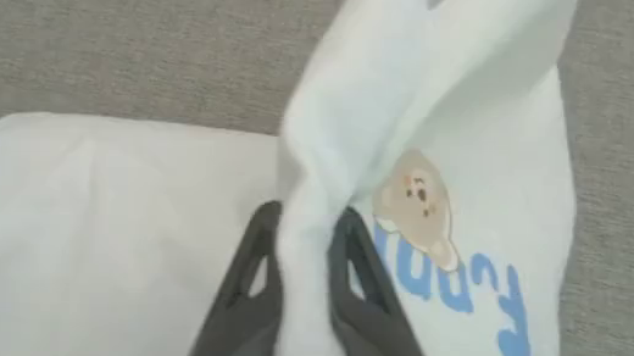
[request] Checking: how far is pixel (300, 22) from my camera right now, in cm? Just the number.
[reply] 24.1
[request] Depth-wise, pixel (595, 273) or pixel (296, 10): which comes first?
[reply] pixel (595, 273)
[request] Tell me the distance from the camera to pixel (618, 172). Measure in cm. Just the number.
[reply] 21.9
